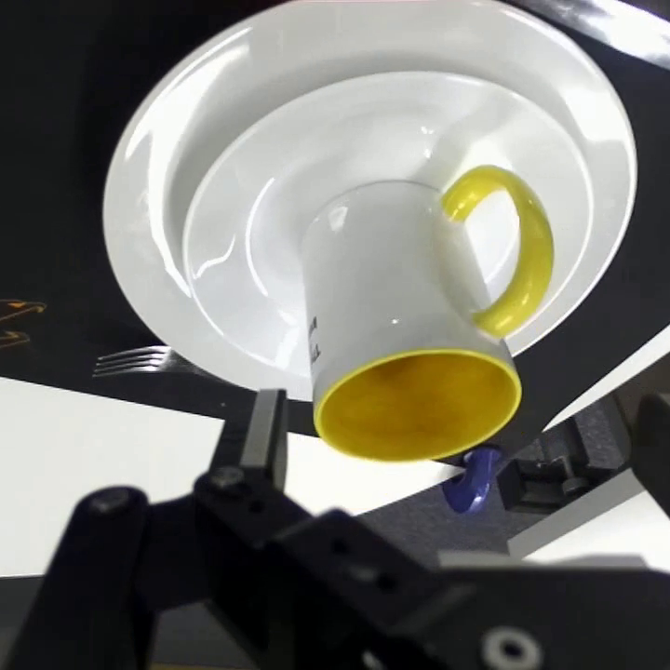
1. How far is the yellow handle at column 489, row 180 to the larger plate at column 307, row 45?
3.6 inches or so.
2. I'm trying to tell which is farther from the camera, the mug or the small plate at column 390, row 127.
Farther: the small plate
3. The larger plate at column 307, row 45 — depth?
Depth: 8.8 inches.
4. Find the real distance, not the image one, between the small plate at column 390, row 127 and the mug at column 435, row 341.
About 3.7 inches apart.
5. will need to grip the mug, how wide is it
I'd put it at 3.6 inches.
